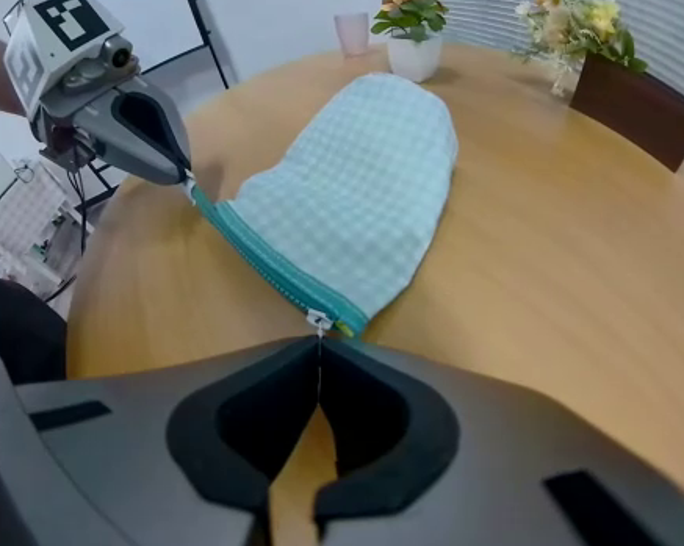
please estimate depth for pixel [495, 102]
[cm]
about 25.1 centimetres
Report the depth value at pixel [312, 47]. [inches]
about 46.2 inches
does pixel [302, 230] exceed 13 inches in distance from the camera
no
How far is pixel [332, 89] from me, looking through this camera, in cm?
about 31.7 centimetres
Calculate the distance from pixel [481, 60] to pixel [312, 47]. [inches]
about 57.4 inches
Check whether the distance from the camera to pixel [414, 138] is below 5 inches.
no
